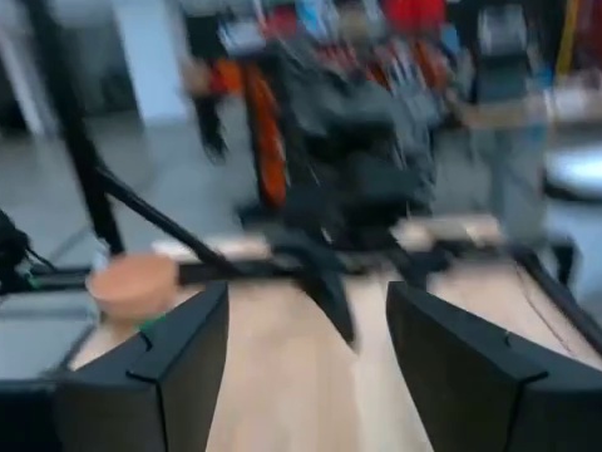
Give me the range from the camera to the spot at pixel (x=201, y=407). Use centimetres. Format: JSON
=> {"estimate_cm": 7.7}
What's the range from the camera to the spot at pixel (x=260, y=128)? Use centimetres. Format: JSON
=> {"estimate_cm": 259.6}
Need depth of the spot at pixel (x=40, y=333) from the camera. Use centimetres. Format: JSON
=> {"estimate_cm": 214.0}
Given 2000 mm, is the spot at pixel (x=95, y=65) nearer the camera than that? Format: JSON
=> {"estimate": false}
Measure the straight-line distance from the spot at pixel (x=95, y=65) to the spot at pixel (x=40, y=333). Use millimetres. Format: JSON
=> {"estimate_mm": 3922}
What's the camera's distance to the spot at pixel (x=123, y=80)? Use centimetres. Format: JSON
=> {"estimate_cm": 498.2}
